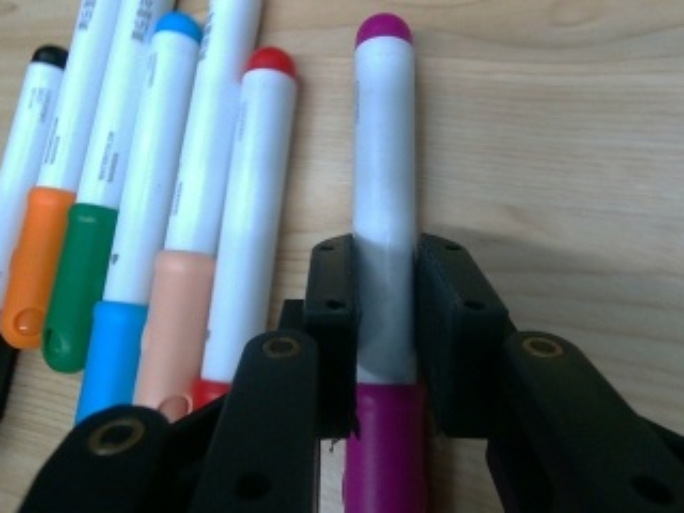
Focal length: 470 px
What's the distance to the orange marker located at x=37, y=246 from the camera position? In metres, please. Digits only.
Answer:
0.134
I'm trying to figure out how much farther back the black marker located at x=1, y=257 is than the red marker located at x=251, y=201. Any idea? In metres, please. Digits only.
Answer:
0.021
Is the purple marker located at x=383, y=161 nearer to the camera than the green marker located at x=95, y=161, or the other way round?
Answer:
purple marker
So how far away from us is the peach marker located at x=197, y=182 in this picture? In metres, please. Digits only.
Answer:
0.123
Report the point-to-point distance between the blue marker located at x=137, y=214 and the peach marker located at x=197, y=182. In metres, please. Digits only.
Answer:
0.020
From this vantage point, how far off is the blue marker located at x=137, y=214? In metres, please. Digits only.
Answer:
0.127
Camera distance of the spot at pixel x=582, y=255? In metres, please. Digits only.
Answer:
0.106
